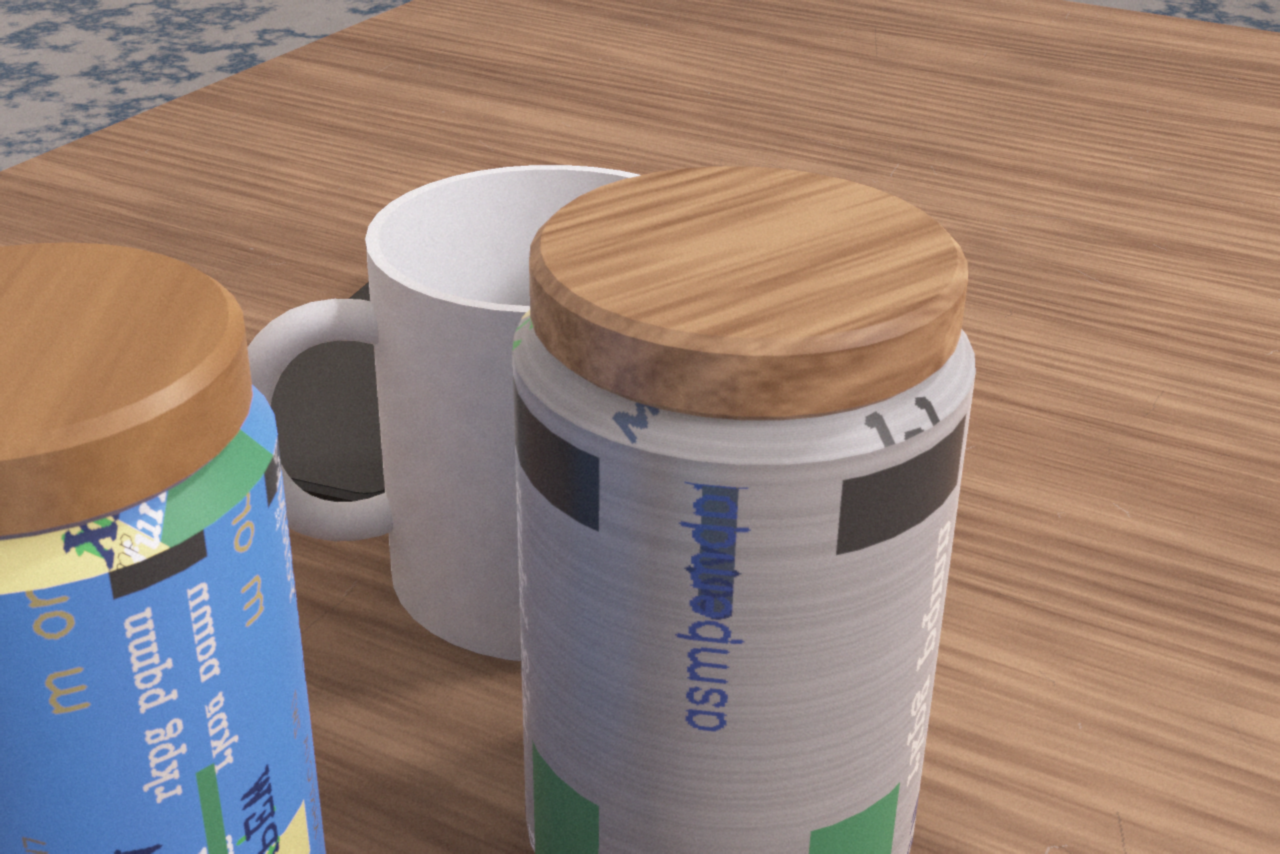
Q1. How far into the scene is the jar at <735, 512>, counting from the camera? Round it. Don't use digits.
A1. Twenty-seven centimetres.

Q2. Estimate, in the real 3D scene, the distance from the jar at <735, 512> to the point at <506, 458>. Round it. Don't use digits.
A2. Twelve centimetres.

Q3. Depth estimate for the point at <1134, 791>, please. Round it. Don't use digits.
A3. Thirty-seven centimetres.

